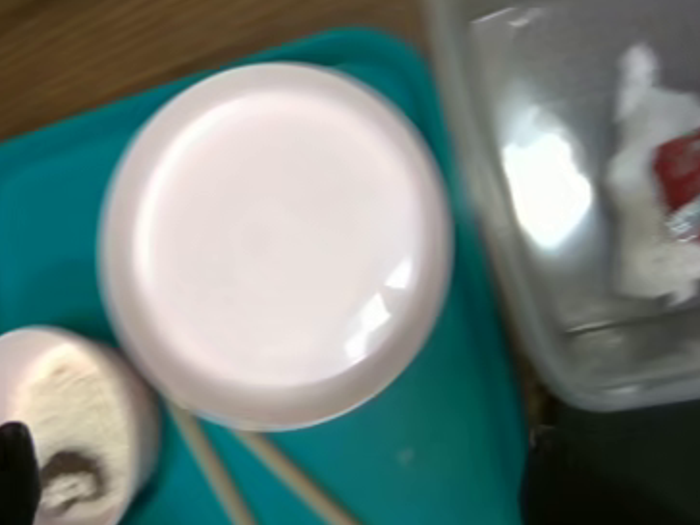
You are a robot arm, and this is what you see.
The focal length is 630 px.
In terms of distance to the camera, between the spot at [22, 80] and the spot at [459, 101] the larger belongs to the spot at [22, 80].
Seen from the camera, the spot at [355, 134] lies at a depth of 313 mm.
The camera sees the spot at [41, 201] at a depth of 366 mm.
